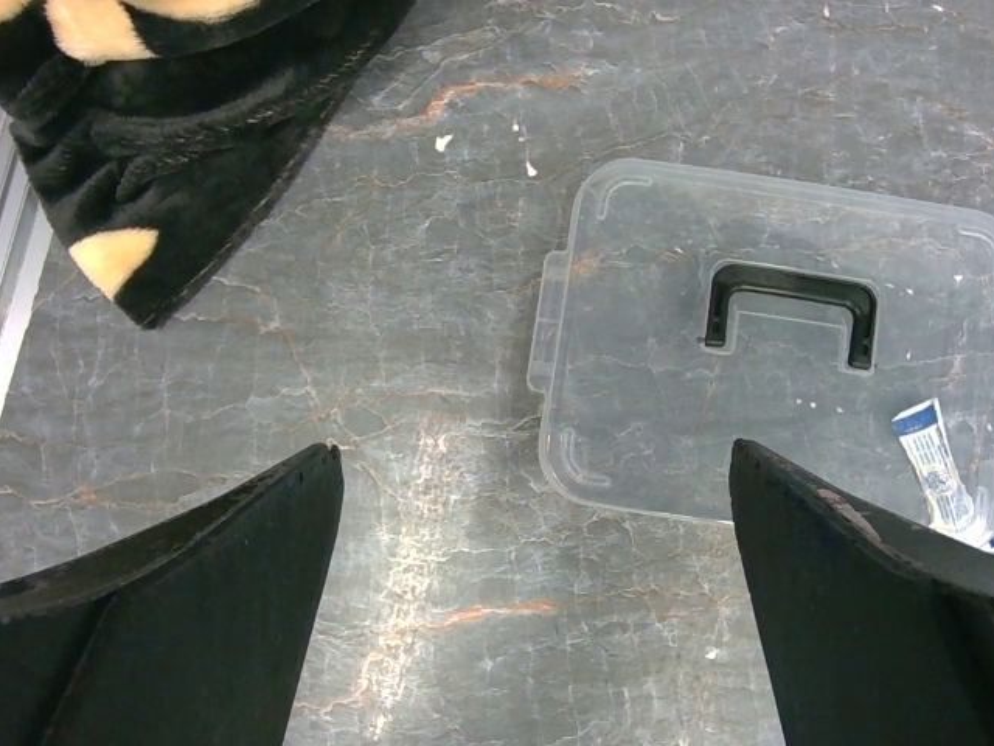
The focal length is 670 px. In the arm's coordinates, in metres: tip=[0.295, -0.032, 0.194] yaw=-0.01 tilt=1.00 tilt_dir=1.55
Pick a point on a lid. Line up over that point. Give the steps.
Lid: pixel (858, 286)
Spot straight below the gripper: (534, 458)
Gap right in the image ≈ 0.152 m
Gap up in the image ≈ 0.079 m
Image right, in the arm's axes = (cos(yaw), sin(yaw)) = (cos(-0.01), sin(-0.01)) = (1.000, -0.010)
Image up, in the arm's axes = (-sin(yaw), cos(yaw)) = (0.010, 1.000)
Move = gap right · image right + gap up · image up = 0.152 · (1.000, -0.010) + 0.079 · (0.010, 1.000) = (0.153, 0.077) m
New position = tip + move = (0.295, -0.032) + (0.153, 0.077) = (0.448, 0.045) m
Distance to move = √(0.153² + 0.077²) = 0.171 m
Already lined up (within 0.02 m)? 0.171 ≥ 0.02, so no
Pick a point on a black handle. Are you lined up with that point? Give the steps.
Black handle: pixel (738, 278)
Spot straight below the gripper: (534, 458)
Gap right in the image ≈ 0.096 m
Gap up in the image ≈ 0.083 m
Image right, in the arm's axes = (cos(yaw), sin(yaw)) = (cos(-0.01), sin(-0.01)) = (1.000, -0.010)
Image up, in the arm's axes = (-sin(yaw), cos(yaw)) = (0.010, 1.000)
Move = gap right · image right + gap up · image up = 0.096 · (1.000, -0.010) + 0.083 · (0.010, 1.000) = (0.097, 0.082) m
New position = tip + move = (0.295, -0.032) + (0.097, 0.082) = (0.392, 0.050) m
Distance to move = √(0.097² + 0.082²) = 0.127 m
Lined up (within 0.02 m)? 0.127 ≥ 0.02, so no
